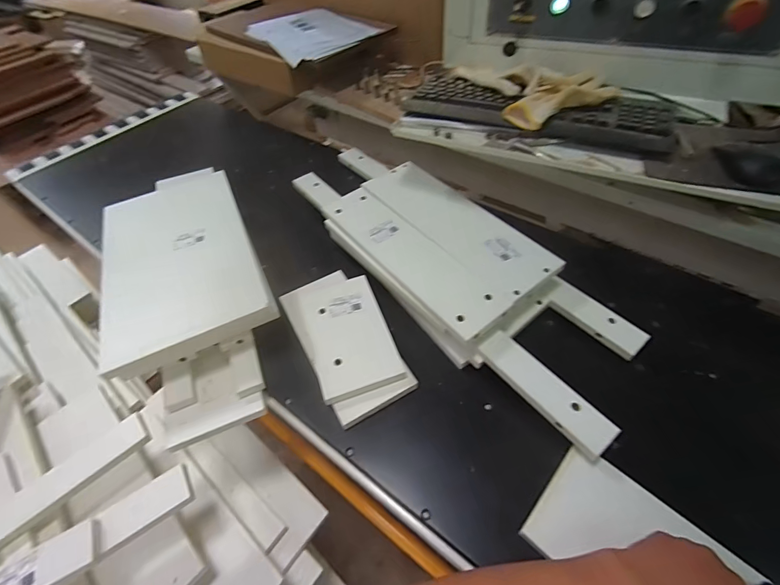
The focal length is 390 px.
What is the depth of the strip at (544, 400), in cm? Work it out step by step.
Edge pixels: (485, 339), (608, 447)
Physical span ≈ 22.6 cm
Span in the image = √((608 - 485)² + (447 - 339)²) = 164 px
Distance = focal length · physical span / span in the image = 390 · 22.6 / 164 = 53.7 cm
